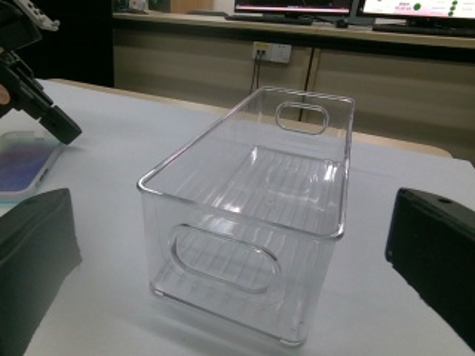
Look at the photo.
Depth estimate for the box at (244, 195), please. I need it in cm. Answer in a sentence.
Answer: The range from the camera to the box at (244, 195) is 29 centimeters.
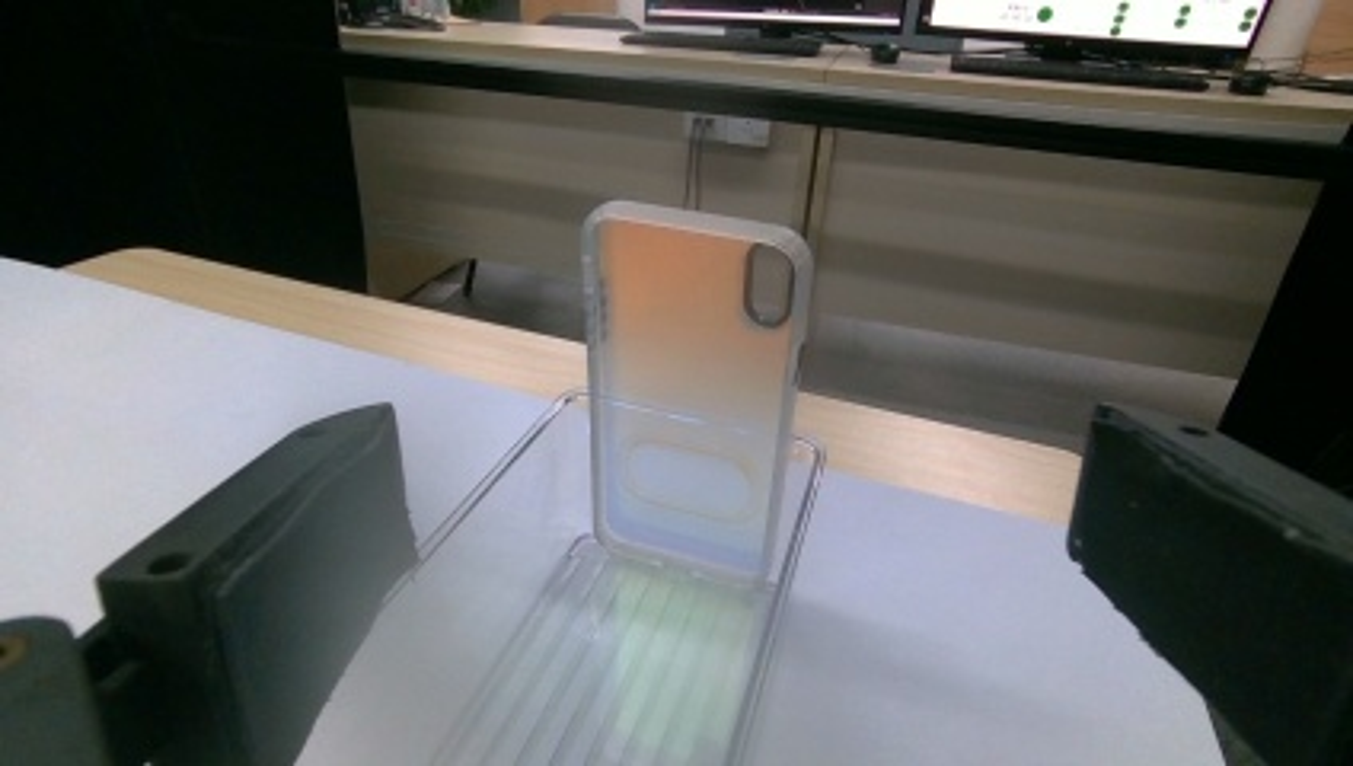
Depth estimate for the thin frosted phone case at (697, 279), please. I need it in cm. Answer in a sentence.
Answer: The range from the camera to the thin frosted phone case at (697, 279) is 22 centimeters.
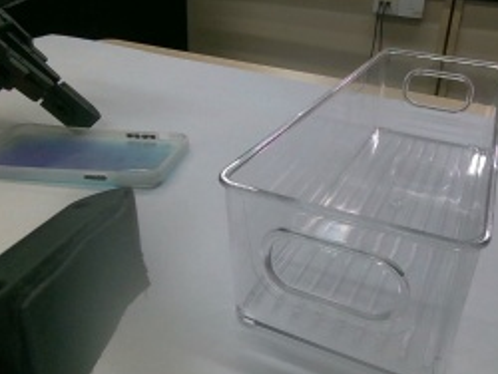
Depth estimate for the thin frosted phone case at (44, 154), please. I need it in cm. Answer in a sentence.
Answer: The range from the camera to the thin frosted phone case at (44, 154) is 32 centimeters.
